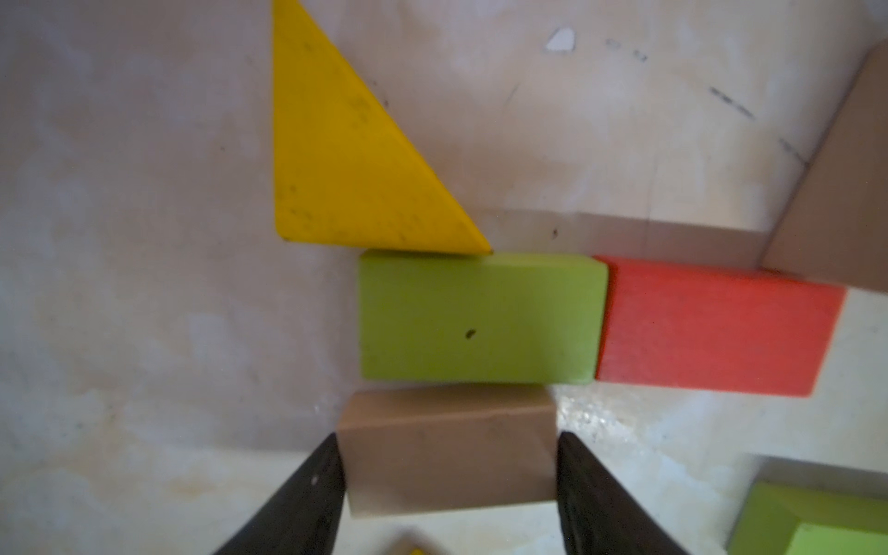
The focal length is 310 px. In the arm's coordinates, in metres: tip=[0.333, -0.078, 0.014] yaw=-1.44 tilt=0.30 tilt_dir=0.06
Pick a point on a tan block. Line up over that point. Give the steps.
Tan block: at (449, 462)
Going straight down, the gripper lands at: (449, 450)
Gap right in the image ~ 0.000 m
Gap up in the image ~ 0.008 m (as if seen from straight overhead; perspective puts the point's pixel below the landing spot)
Image right, in the arm's axes = (cos(yaw), sin(yaw)) = (cos(-1.44), sin(-1.44)) = (0.130, -0.991)
Image up, in the arm's axes = (-sin(yaw), cos(yaw)) = (0.991, 0.130)
Move = gap right * image right + gap up * image up = 0.000 * (0.130, -0.991) + 0.008 * (0.991, 0.130) = (0.008, 0.001) m
Target = tip + move = (0.333, -0.078) + (0.008, 0.001) = (0.341, -0.077) m
Distance to move = sqrt(0.008**2 + 0.001**2) = 0.008 m
Lined up to begin with (within 0.02 m)? 0.008 < 0.02, so yes
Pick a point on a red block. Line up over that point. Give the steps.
Red block: at (716, 331)
Going straight down, the gripper lands at: (449, 450)
Gap right in the image ~ 0.067 m
Gap up in the image ~ 0.040 m
Image right, in the arm's axes = (cos(yaw), sin(yaw)) = (cos(-1.44), sin(-1.44)) = (0.130, -0.991)
Image up, in the arm's axes = (-sin(yaw), cos(yaw)) = (0.991, 0.130)
Move = gap right * image right + gap up * image up = 0.067 * (0.130, -0.991) + 0.040 * (0.991, 0.130) = (0.048, -0.061) m
Target = tip + move = (0.333, -0.078) + (0.048, -0.061) = (0.381, -0.139) m
Distance to move = sqrt(0.048**2 + (-0.061)**2) = 0.078 m
Lined up to begin with (within 0.02 m)? 0.078 >= 0.02, so no
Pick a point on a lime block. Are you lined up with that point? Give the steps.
Lime block: at (480, 317)
Going straight down, the gripper lands at: (449, 450)
Gap right in the image ~ 0.008 m
Gap up in the image ~ 0.043 m
Image right, in the arm's axes = (cos(yaw), sin(yaw)) = (cos(-1.44), sin(-1.44)) = (0.130, -0.991)
Image up, in the arm's axes = (-sin(yaw), cos(yaw)) = (0.991, 0.130)
Move = gap right * image right + gap up * image up = 0.008 * (0.130, -0.991) + 0.043 * (0.991, 0.130) = (0.044, -0.002) m
Target = tip + move = (0.333, -0.078) + (0.044, -0.002) = (0.377, -0.080) m
Distance to move = sqrt(0.044**2 + (-0.002)**2) = 0.044 m
Lined up (within 0.02 m)? 0.044 >= 0.02, so no
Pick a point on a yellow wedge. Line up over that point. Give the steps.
Yellow wedge: at (355, 159)
Going straight down, the gripper lands at: (449, 450)
Gap right in the image ~ -0.017 m
Gap up in the image ~ 0.076 m
Image right, in the arm's axes = (cos(yaw), sin(yaw)) = (cos(-1.44), sin(-1.44)) = (0.130, -0.991)
Image up, in the arm's axes = (-sin(yaw), cos(yaw)) = (0.991, 0.130)
Move = gap right * image right + gap up * image up = -0.017 * (0.130, -0.991) + 0.076 * (0.991, 0.130) = (0.073, 0.027) m
Target = tip + move = (0.333, -0.078) + (0.073, 0.027) = (0.406, -0.051) m
Distance to move = sqrt(0.073**2 + 0.027**2) = 0.078 m
Lined up to begin with (within 0.02 m)? 0.078 >= 0.02, so no
